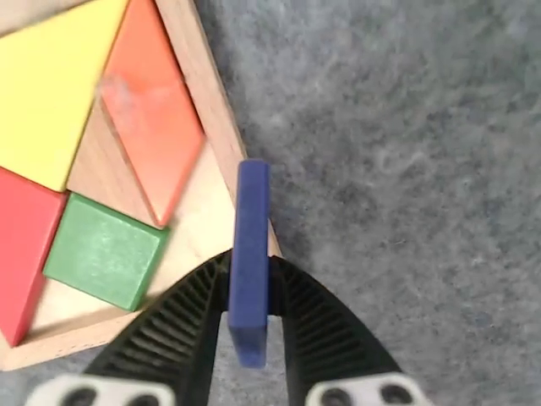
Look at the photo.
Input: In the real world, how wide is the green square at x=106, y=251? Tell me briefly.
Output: roughly 37 mm
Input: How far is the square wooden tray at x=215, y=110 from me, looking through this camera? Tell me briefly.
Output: Roughly 127 mm.
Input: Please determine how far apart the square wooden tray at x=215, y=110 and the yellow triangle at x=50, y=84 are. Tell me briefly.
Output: I get 55 mm.
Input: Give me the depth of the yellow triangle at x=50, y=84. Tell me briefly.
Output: Estimated at 127 mm.
